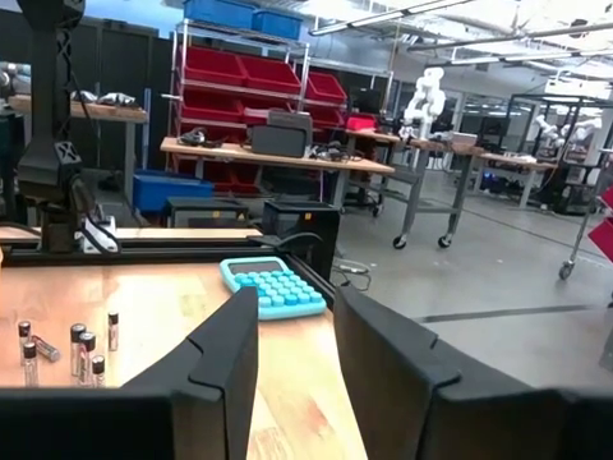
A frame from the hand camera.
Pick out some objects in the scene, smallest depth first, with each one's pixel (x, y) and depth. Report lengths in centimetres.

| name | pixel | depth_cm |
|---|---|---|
| AA battery | [97, 362] | 34.8 |
| AA battery | [30, 350] | 35.7 |
| AA battery | [87, 340] | 36.7 |
| AA battery | [77, 330] | 37.6 |
| AA battery | [24, 326] | 38.3 |
| AA battery | [46, 350] | 40.7 |
| blue calculator | [282, 294] | 54.9 |
| blue storage bin | [151, 191] | 267.0 |
| red storage bin | [202, 64] | 348.6 |
| red storage bin | [197, 105] | 348.7 |
| blue storage bin | [272, 23] | 353.8 |
| red storage bin | [264, 74] | 363.0 |
| red storage bin | [323, 87] | 391.0 |

